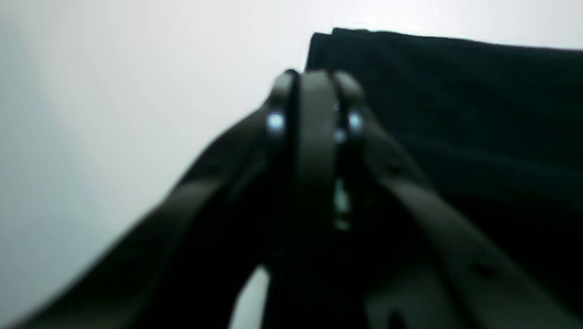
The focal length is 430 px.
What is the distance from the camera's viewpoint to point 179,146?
0.22m

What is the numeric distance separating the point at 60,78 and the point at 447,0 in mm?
215

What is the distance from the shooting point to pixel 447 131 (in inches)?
7.14

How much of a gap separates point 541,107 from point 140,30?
0.688 feet

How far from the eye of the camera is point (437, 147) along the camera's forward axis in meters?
0.18

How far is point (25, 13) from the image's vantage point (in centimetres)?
26.4

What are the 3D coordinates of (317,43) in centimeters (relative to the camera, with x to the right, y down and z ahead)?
(1.3, -6.2, 21.8)

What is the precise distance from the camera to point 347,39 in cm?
21.5

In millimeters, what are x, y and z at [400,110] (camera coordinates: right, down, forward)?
(48, -24, 189)

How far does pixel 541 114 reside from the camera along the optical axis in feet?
0.60

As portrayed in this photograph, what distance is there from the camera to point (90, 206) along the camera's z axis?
0.728ft

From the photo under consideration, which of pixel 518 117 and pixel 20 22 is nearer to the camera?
pixel 518 117

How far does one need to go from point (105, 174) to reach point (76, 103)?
47 mm

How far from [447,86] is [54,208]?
20.2 cm

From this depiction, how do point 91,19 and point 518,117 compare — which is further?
point 91,19

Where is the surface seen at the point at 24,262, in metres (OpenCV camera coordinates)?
(-0.132, 0.047, 0.222)

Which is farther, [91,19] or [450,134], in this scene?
[91,19]

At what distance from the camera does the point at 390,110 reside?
190 mm

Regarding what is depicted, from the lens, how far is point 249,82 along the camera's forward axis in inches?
8.68

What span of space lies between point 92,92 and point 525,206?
0.22 m

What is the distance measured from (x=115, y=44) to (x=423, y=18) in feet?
0.56
